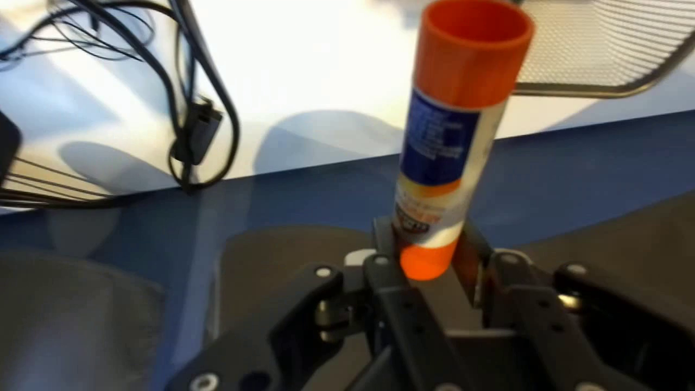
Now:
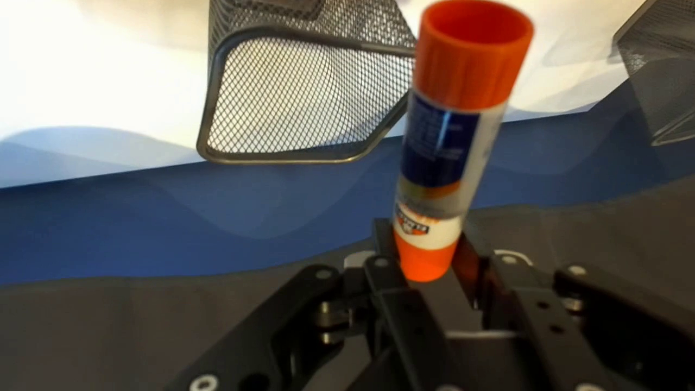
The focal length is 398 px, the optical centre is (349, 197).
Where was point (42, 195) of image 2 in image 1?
[289, 181]
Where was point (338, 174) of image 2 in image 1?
[568, 162]
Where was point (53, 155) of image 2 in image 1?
[305, 140]
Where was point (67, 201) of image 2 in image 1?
[307, 186]
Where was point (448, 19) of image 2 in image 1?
on the gripper
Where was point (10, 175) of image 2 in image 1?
[271, 161]
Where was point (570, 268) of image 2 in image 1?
on the gripper
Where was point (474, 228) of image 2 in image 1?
on the gripper
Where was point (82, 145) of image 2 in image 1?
[328, 130]
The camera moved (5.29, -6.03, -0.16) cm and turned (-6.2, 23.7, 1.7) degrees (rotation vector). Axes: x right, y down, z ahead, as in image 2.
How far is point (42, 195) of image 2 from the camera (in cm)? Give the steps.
Same point in image 1: (289, 181)
Lens distortion: small
Corrected for the turn = (289, 181) rotated by (6.2, -23.7, -1.7) degrees = (94, 135)
Shift in y = 135 − 195 = -60 px
Pixels from centre = 135 − 197 = -62 px
Depth = (focal length × move down − pixels from centre × move ahead) ÷ shift = (398 × (-6.03) − (-62) × (-0.16)) ÷ (-60) = (-2399.94 − 9.92) ÷ (-60) = -2409.86 ÷ (-60) = 40.2 cm
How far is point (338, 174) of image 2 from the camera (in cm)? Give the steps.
Same point in image 1: (568, 162)
Lens distortion: small
Corrected for the turn = (568, 162) rotated by (6.2, -23.7, -1.7) degrees = (385, 121)
Shift in y = 121 − 174 = -53 px
Pixels from centre = 121 − 197 = -76 px
Depth = (focal length × move down − pixels from centre × move ahead) ÷ shift = (398 × (-6.03) − (-76) × (-0.16)) ÷ (-53) = (-2399.94 − 12.16) ÷ (-53) = -2412.1 ÷ (-53) = 45.5 cm
